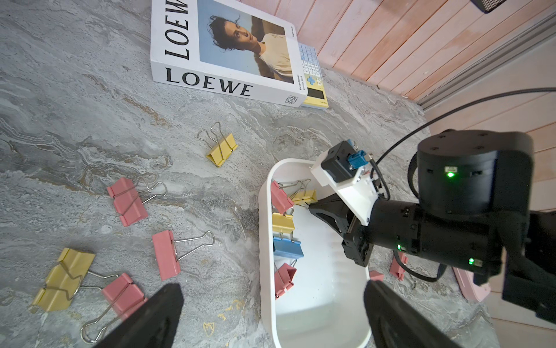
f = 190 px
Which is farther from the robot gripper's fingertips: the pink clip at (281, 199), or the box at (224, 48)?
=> box
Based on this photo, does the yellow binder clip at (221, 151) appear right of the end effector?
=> No.
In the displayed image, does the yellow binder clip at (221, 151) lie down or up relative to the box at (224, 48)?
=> down
